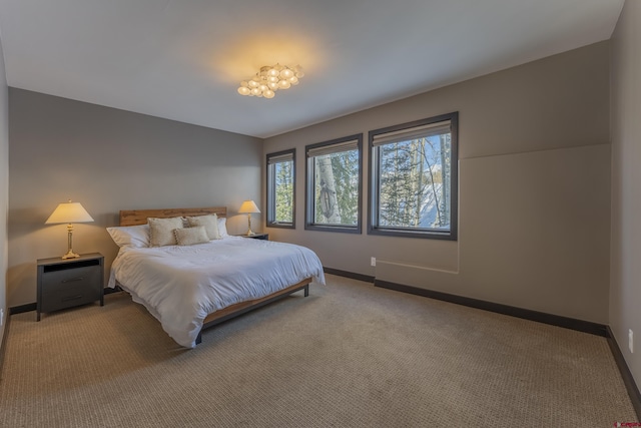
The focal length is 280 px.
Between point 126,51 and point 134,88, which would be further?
point 134,88

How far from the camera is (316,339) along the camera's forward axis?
2438 millimetres

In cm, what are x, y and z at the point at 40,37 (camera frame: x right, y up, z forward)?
(-228, 143, 225)

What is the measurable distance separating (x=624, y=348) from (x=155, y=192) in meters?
5.37

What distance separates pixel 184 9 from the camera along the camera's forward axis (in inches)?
77.6

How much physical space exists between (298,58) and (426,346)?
9.24 ft

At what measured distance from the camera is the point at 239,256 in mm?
3025

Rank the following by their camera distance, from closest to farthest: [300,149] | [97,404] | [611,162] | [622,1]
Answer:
[97,404]
[622,1]
[611,162]
[300,149]

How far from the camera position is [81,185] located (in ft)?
11.8

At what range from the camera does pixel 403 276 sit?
369 centimetres

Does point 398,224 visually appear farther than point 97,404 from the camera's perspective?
Yes

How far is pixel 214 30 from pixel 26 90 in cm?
276

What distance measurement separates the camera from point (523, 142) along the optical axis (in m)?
2.84

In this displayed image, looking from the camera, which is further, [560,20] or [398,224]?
[398,224]

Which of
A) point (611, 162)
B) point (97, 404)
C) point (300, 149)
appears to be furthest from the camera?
point (300, 149)

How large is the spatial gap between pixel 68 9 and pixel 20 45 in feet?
2.87

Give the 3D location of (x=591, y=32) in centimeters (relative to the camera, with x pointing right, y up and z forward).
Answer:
(227, 152, 232)

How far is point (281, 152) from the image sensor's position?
5.35 m

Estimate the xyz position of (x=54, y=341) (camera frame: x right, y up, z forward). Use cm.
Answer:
(-231, -111, 241)

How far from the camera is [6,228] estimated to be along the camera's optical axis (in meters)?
2.97

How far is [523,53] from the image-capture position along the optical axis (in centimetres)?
262

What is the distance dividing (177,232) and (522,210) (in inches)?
162

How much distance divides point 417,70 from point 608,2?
1.40 meters
